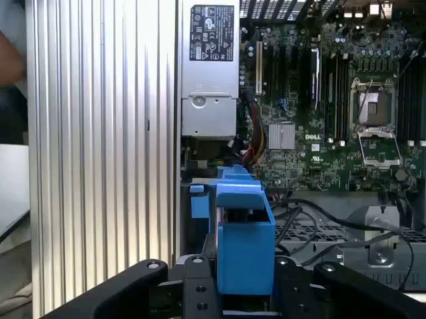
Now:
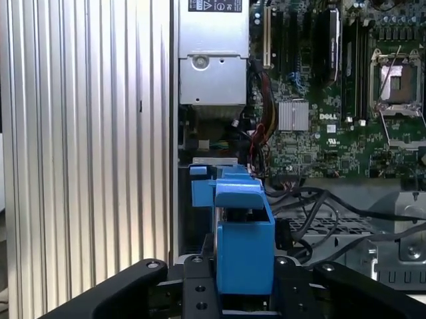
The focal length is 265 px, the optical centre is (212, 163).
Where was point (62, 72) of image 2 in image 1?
[80, 95]
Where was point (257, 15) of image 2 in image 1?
[251, 48]
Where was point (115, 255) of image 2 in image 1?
[125, 258]
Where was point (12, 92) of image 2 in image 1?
[37, 112]
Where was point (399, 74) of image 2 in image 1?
[376, 100]
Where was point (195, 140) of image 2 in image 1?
[194, 162]
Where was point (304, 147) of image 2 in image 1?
[291, 163]
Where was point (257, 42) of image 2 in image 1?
[250, 71]
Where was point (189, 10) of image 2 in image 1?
[190, 59]
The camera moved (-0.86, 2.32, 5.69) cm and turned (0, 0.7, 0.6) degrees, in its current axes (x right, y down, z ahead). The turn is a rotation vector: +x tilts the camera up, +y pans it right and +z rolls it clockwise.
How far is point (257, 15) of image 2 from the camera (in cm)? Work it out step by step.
Same point in image 1: (251, 48)
Lens distortion: small
Without the rotation = (251, 48) rotated by (0, -0.7, -0.6) degrees = (246, 48)
Parallax in y = 48 - 15 = 33 px
Pixels from centre = 48 - 163 = -115 px
Depth = (focal length × move down - pixels from centre × move ahead) / parallax = (265 × 2.32 - (-115) × 5.69) / 33 = (614.8 - (-654.35)) / 33 = 1269.15 / 33 = 38.5 cm
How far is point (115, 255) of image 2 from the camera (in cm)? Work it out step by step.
Same point in image 1: (125, 258)
Lens distortion: small
Without the rotation = (125, 258) rotated by (0, -0.7, -0.6) degrees = (122, 259)
Parallax in x = 122 - 115 = 7 px, too small to triangulate
Depth ≈ 40.5 cm
